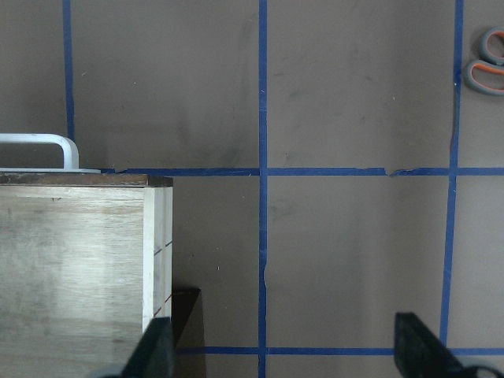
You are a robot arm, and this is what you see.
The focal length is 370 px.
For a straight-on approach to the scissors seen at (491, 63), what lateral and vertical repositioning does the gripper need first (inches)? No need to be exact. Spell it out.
eleven inches right, seven inches up
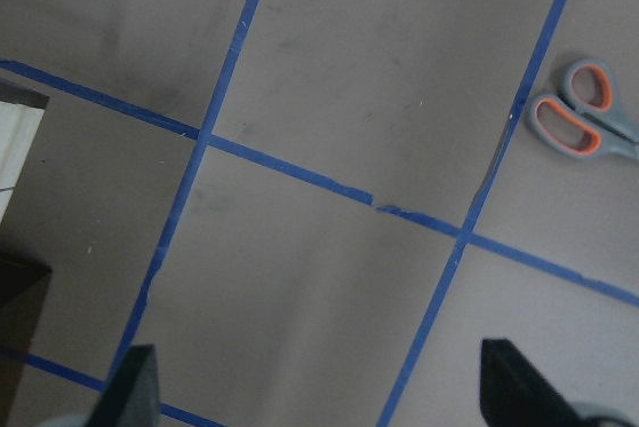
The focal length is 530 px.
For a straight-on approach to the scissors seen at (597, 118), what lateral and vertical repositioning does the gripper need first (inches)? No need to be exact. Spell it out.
ten inches right, three inches up
